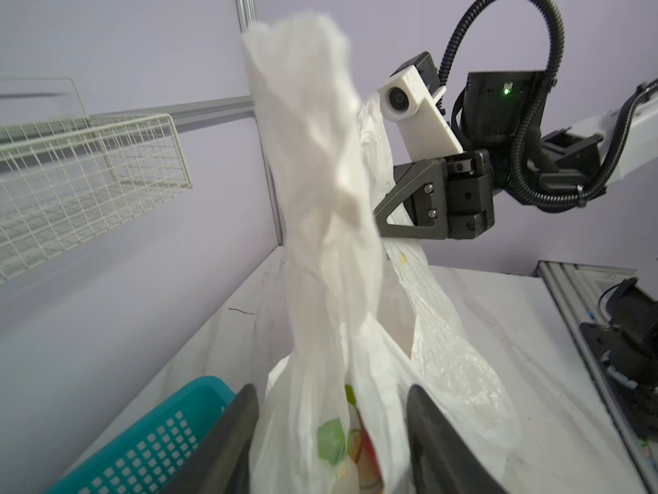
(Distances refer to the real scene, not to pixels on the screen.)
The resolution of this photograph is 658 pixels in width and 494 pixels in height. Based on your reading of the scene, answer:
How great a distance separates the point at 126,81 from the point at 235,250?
1.260 feet

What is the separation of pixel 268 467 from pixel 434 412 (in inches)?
2.03

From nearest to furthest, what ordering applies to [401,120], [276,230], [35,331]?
[401,120], [35,331], [276,230]

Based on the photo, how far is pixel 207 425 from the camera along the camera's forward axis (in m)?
0.373

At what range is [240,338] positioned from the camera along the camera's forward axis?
22.20 inches

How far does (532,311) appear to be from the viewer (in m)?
0.567

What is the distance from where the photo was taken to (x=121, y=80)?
416mm

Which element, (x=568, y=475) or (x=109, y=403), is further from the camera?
(x=109, y=403)

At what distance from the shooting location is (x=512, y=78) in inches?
9.59

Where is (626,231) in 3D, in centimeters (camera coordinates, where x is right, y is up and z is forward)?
(67.5, 3.3, 61.5)

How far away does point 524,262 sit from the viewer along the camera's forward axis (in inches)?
28.24

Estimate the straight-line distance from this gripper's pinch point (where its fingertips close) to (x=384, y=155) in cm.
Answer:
16.1

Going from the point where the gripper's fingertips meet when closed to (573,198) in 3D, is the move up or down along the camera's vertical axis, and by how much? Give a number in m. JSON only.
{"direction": "up", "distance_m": 0.094}

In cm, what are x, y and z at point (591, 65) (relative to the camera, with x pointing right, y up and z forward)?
(49.3, 31.8, 50.5)

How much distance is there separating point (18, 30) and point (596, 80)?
34.66 inches

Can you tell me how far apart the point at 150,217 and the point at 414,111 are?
46.8 centimetres

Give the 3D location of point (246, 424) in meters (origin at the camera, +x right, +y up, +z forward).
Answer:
(-0.024, -0.048, 0.082)

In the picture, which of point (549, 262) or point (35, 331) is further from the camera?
point (549, 262)

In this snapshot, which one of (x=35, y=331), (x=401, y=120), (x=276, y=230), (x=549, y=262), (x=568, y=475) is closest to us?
(x=401, y=120)

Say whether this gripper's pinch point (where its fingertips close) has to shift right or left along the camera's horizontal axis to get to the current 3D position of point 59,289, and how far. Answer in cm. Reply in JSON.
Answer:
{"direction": "left", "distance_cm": 36.5}

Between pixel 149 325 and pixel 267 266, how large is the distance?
0.324m

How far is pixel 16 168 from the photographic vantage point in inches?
12.38

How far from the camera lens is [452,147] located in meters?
0.244

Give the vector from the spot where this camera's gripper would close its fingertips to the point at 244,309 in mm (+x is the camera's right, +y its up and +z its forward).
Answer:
(-194, -83, 541)

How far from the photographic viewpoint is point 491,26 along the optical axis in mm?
525

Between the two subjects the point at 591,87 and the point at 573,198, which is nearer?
the point at 573,198

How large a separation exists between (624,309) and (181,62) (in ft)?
2.652
